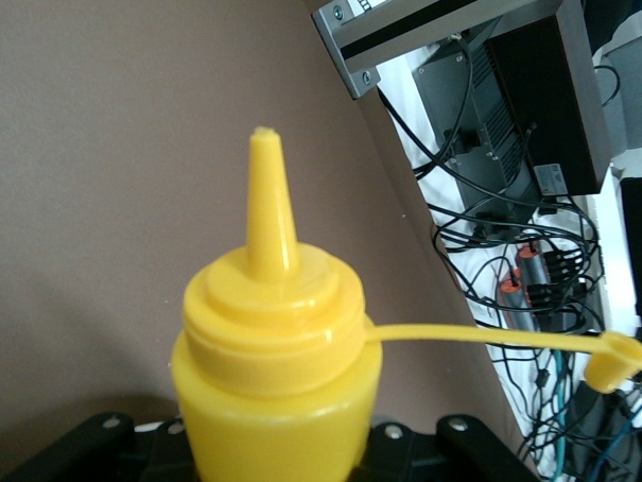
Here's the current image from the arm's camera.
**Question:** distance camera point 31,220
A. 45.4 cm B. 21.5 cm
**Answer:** B

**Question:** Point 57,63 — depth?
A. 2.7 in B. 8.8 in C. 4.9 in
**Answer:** B

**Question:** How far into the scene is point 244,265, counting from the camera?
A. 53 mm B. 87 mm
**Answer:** B

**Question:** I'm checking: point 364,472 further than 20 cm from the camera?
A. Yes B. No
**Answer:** B

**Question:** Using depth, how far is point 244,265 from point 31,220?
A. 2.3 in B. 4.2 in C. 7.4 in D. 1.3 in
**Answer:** C

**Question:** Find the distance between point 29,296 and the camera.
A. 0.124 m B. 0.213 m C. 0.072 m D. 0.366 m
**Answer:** B

